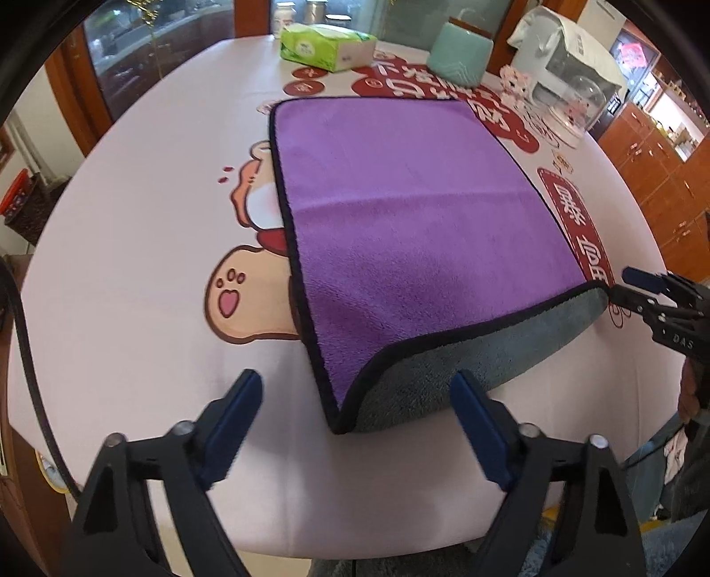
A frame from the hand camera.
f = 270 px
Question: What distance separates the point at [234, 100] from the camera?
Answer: 257 millimetres.

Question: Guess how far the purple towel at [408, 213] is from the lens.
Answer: 205 millimetres.

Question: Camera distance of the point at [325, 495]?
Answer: 128 millimetres.

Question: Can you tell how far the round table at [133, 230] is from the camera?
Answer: 172 millimetres.

